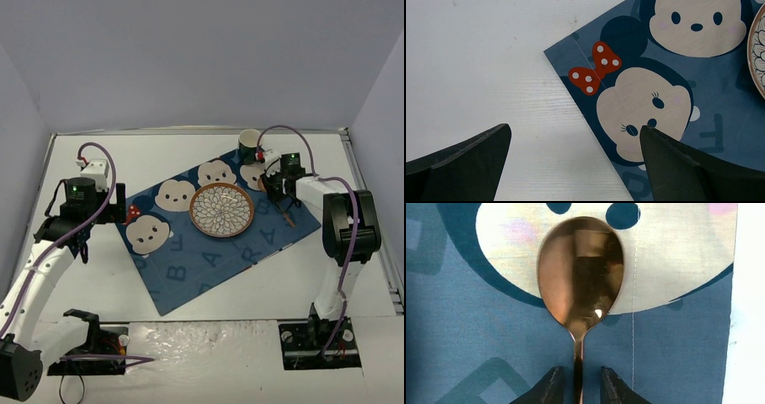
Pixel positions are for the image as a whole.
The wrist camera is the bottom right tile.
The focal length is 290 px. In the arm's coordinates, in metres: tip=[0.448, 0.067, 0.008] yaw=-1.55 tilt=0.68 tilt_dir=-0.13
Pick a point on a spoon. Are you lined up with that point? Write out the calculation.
Spoon: pixel (581, 268)
Going straight down, the gripper lands at: (580, 372)
Gap right in the image ≈ 0.000 m
Gap up in the image ≈ 0.052 m
Image right, in the arm's axes = (cos(yaw), sin(yaw)) = (cos(-1.55), sin(-1.55)) = (0.021, -1.000)
Image up, in the arm's axes = (-sin(yaw), cos(yaw)) = (1.000, 0.021)
Move = gap right × image right + gap up × image up = 0.000 × (0.021, -1.000) + 0.052 × (1.000, 0.021) = (0.052, 0.001) m
Goal = tip + move = (0.448, 0.067) + (0.052, 0.001) = (0.500, 0.068) m
Length of the move = √(0.052² + 0.001²) = 0.052 m
Lined up (within 0.02 m)? 0.052 ≥ 0.02, so no
